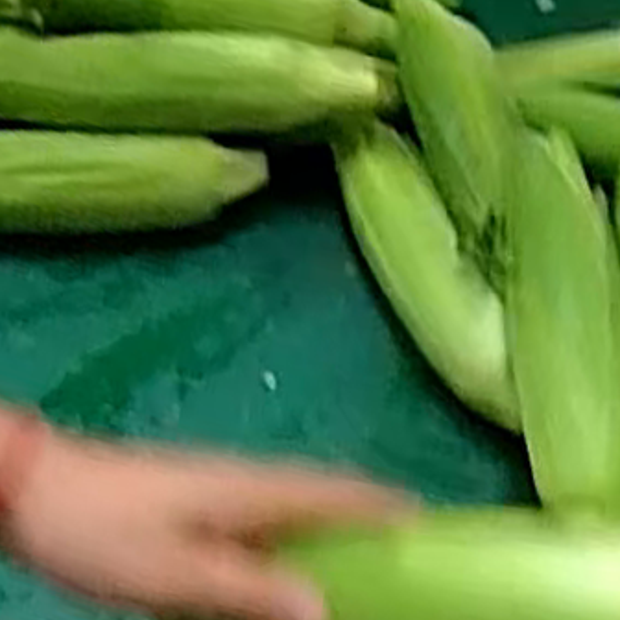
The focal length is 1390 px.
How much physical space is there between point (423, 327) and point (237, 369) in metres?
0.101

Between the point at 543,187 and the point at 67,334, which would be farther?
the point at 67,334

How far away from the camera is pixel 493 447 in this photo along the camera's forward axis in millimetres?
699

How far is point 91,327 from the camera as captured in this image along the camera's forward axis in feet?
2.466

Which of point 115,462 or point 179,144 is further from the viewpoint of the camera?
point 179,144

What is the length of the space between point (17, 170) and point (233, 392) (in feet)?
0.557

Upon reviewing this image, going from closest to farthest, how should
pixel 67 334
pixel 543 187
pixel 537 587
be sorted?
pixel 537 587
pixel 543 187
pixel 67 334

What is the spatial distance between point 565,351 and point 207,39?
26.4 cm

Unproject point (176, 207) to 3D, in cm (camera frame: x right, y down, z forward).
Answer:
(-7.4, -5.6, 77.3)

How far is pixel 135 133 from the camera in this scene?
760 mm

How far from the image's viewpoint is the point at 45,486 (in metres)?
0.454

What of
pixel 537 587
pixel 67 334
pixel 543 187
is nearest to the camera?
pixel 537 587

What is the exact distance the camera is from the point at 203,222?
774mm

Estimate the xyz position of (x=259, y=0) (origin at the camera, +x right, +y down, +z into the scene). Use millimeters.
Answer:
(-29, -179, 820)

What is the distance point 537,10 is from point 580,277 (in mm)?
354

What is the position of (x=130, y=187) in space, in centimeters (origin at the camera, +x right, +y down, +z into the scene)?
(-9.8, -6.7, 76.8)

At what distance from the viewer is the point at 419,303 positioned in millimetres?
730

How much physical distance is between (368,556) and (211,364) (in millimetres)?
282

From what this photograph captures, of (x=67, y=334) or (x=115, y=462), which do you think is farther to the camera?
(x=67, y=334)

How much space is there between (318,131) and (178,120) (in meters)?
0.078

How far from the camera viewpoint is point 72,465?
456 mm

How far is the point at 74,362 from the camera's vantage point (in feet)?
2.452

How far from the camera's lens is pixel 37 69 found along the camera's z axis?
769 millimetres
